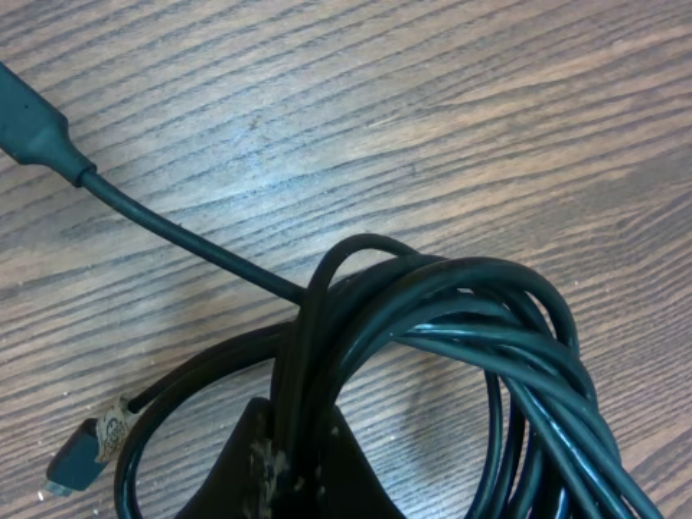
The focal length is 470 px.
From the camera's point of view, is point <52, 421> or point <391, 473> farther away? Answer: point <391, 473>
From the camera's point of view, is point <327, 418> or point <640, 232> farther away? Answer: point <640, 232>
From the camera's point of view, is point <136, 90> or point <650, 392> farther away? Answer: point <650, 392>
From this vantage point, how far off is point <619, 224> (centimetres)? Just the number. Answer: 21.2
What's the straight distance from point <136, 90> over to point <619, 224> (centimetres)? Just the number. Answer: 20.6
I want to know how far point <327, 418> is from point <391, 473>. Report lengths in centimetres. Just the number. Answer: 11.8
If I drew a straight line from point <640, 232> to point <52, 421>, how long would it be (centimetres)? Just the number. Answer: 24.9
